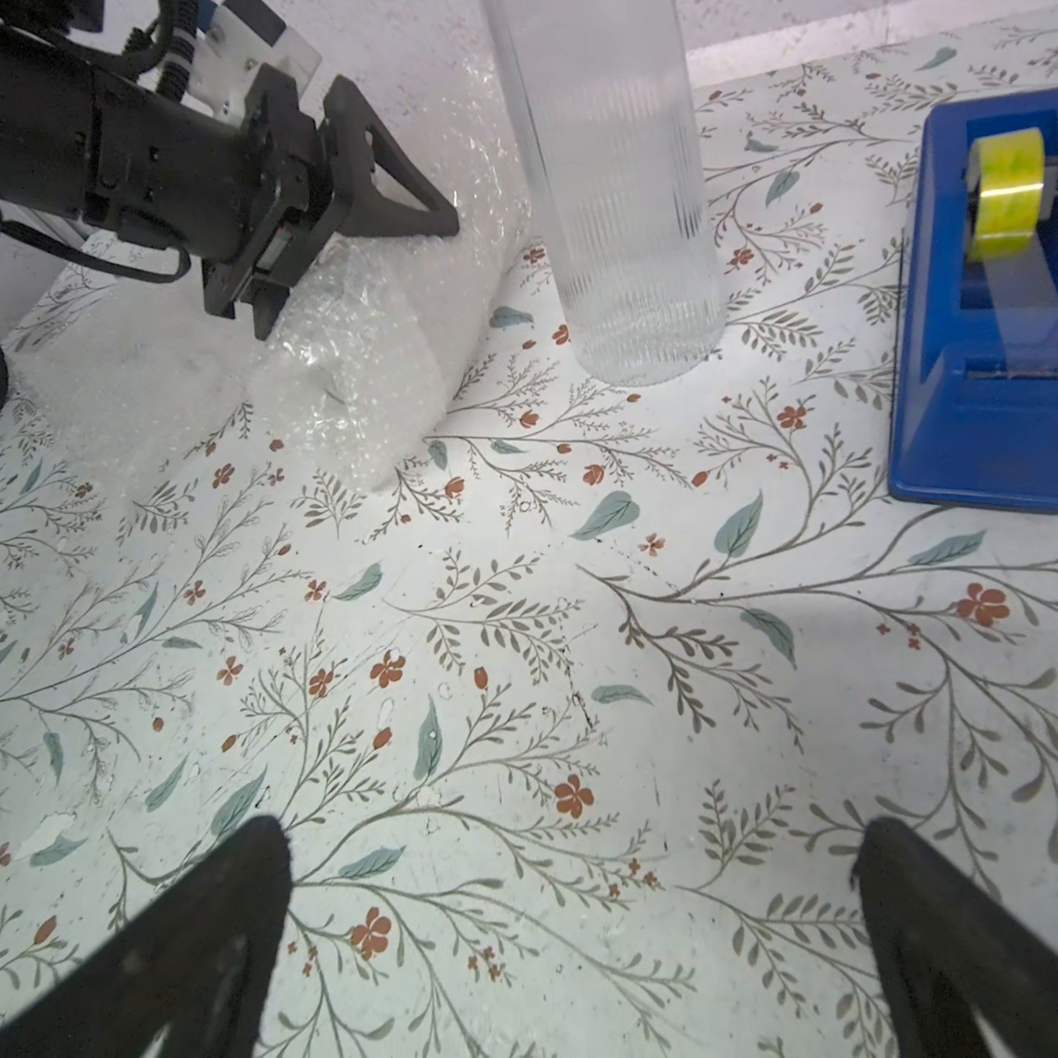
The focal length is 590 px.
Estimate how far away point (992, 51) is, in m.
0.36
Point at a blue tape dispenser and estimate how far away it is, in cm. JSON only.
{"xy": [1002, 376], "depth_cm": 18.6}
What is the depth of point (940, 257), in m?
0.23
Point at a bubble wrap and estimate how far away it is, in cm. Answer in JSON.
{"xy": [385, 317], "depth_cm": 28.4}
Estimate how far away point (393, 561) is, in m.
0.31
